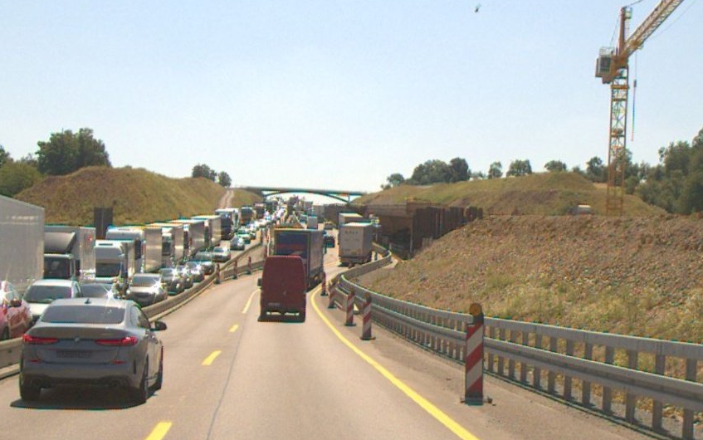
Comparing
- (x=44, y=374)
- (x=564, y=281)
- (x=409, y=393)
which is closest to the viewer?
(x=44, y=374)

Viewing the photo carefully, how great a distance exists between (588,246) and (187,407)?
136 feet

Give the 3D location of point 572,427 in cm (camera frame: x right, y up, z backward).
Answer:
(284, -254, -1724)

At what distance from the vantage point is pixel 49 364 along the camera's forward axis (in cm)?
1697

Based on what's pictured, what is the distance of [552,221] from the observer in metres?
72.7

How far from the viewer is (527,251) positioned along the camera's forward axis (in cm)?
6863

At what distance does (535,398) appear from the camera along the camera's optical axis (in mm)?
21711

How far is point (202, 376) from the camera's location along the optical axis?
24572mm

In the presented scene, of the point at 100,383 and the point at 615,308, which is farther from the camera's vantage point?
the point at 615,308

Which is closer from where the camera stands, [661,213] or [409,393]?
[409,393]

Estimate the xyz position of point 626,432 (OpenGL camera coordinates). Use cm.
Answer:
(345, -254, -1689)

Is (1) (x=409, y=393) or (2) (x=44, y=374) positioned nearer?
(2) (x=44, y=374)

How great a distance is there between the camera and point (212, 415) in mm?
17241

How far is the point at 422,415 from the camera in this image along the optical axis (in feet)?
59.6

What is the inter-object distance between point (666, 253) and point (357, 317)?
13512 millimetres

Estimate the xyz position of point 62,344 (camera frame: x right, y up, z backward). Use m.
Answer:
(-3.76, -1.54, -17.28)

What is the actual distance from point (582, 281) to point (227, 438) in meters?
37.9

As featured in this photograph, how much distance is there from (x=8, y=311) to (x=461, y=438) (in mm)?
14684

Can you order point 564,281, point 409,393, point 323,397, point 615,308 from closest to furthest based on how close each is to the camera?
point 323,397 → point 409,393 → point 615,308 → point 564,281

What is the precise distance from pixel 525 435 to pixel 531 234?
2258 inches

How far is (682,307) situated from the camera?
37762 mm

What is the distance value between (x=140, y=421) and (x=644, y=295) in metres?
29.1

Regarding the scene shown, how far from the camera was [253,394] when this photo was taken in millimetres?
20779
